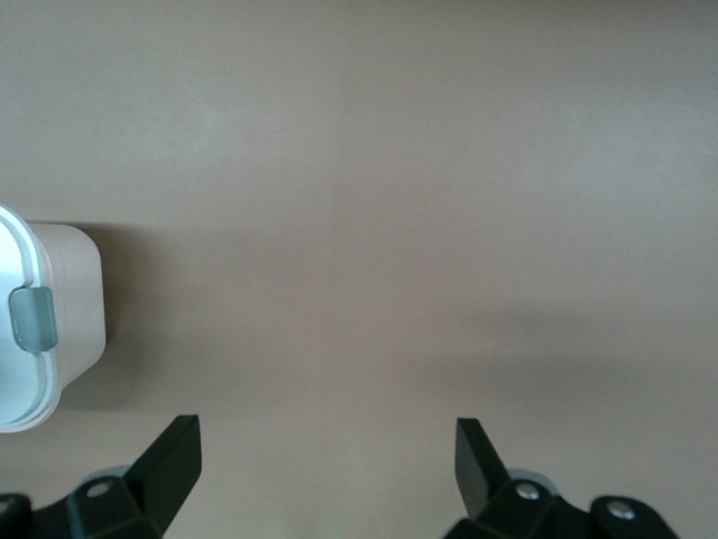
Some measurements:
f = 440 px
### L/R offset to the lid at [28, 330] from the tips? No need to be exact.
left by 314 millimetres

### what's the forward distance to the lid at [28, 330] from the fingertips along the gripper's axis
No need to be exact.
about 260 millimetres

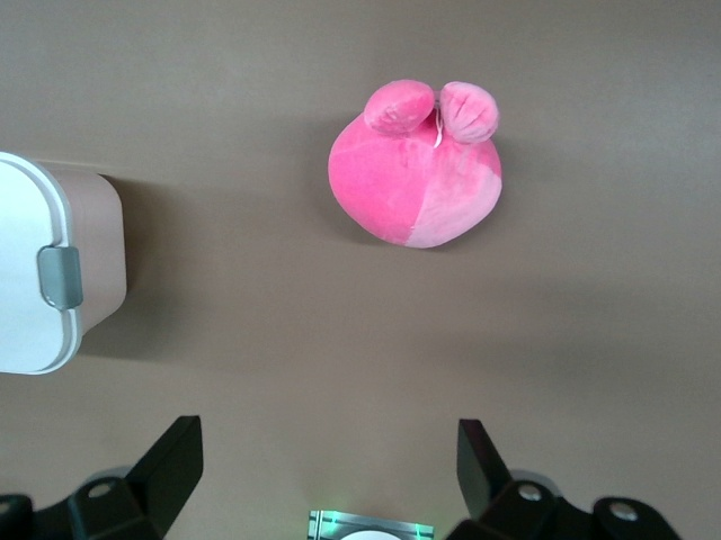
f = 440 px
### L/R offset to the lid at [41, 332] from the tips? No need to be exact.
left by 325 millimetres

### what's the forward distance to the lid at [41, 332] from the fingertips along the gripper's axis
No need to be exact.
about 290 millimetres

